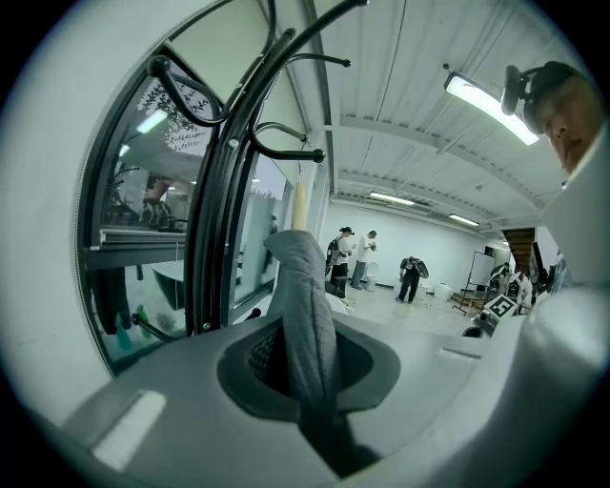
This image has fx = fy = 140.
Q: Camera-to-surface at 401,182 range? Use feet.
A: Approximately 9 feet
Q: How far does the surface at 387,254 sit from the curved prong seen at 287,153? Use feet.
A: Approximately 14 feet
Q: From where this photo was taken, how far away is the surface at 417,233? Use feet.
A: Approximately 12 feet
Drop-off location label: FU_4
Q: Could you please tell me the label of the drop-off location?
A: It is FU_4.
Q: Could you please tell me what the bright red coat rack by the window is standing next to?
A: The coat rack by the window is actually black, not red, and it stands next to the window and the white wall.
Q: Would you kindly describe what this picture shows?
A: A fisheye view of a bright white room shows a dark rack with hooks beside a window, a grey fabric-covered item in the foreground, a person's face at the upper right, and several people standing in the background.
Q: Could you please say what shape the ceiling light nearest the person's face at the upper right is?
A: It is a long, narrow rectangle.
